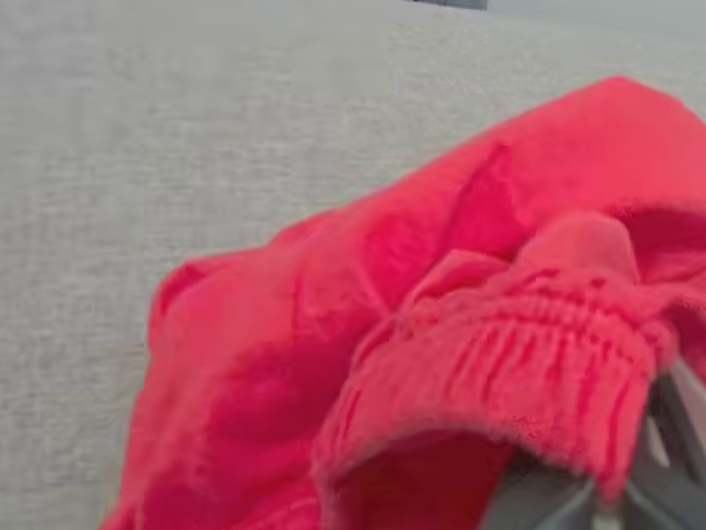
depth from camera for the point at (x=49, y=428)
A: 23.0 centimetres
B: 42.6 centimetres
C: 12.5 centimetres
A
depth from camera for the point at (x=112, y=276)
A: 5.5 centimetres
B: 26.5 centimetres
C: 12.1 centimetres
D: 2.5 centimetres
B
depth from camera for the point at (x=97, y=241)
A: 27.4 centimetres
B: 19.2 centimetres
A
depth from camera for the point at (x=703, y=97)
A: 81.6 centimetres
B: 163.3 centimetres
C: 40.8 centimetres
C
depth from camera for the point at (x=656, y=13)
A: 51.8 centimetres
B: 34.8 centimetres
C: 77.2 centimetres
C
